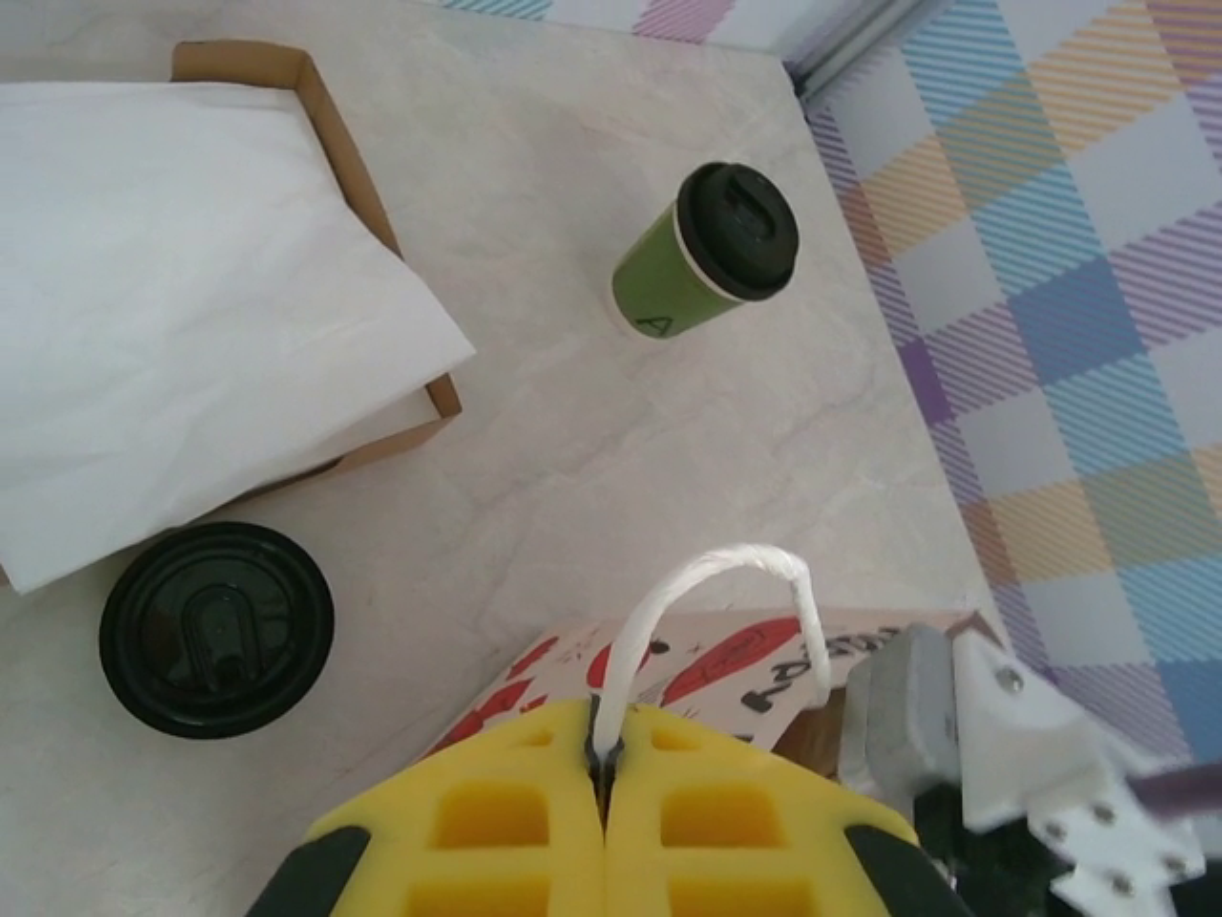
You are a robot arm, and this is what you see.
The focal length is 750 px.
Pretend the robot grabs the black lid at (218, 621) and brings it to the green cup. Does the gripper carry it left or right in the frame? -> right
Down or up in the picture: which way must the green cup go to end up at the black lid? -> down
Quick one: the green cup narrower than 10 cm? Return a boolean. -> true
